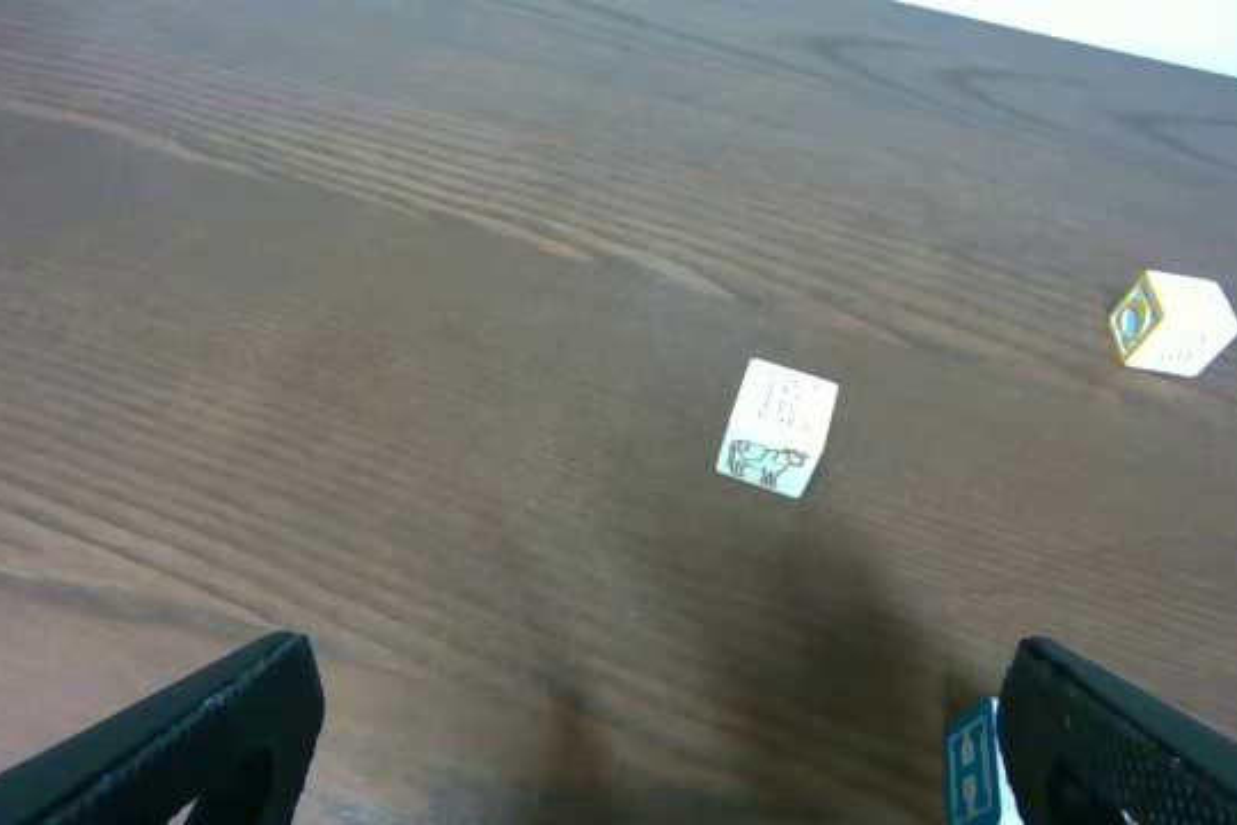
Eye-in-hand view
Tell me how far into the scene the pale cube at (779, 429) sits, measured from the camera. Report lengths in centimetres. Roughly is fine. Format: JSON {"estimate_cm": 23}
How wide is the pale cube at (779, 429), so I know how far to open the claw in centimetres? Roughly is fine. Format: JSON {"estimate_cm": 3}
